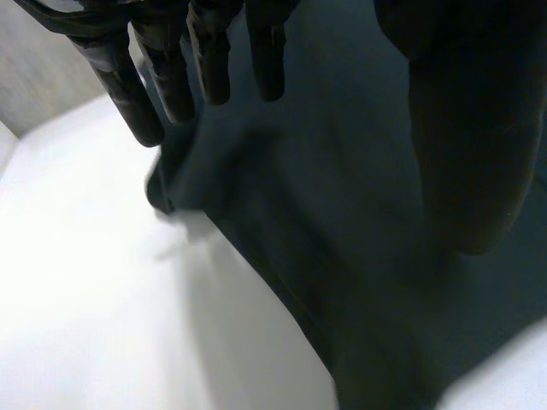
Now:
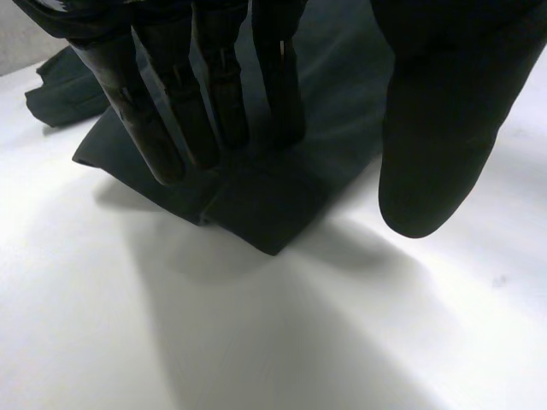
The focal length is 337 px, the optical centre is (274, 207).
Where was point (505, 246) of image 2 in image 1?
out of view
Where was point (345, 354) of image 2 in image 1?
out of view
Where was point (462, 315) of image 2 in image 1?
out of view
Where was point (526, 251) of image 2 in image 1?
out of view
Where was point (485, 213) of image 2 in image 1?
out of view
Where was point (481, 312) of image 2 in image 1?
out of view
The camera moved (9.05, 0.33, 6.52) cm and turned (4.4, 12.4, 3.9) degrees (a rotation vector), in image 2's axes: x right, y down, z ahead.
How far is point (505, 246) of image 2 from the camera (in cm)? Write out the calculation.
In image 1: out of view, so can't triangulate
Depth by eye ≈ 14.6 cm
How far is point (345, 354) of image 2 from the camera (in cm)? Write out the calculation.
In image 1: out of view, so can't triangulate
Depth by eye ≈ 12.4 cm
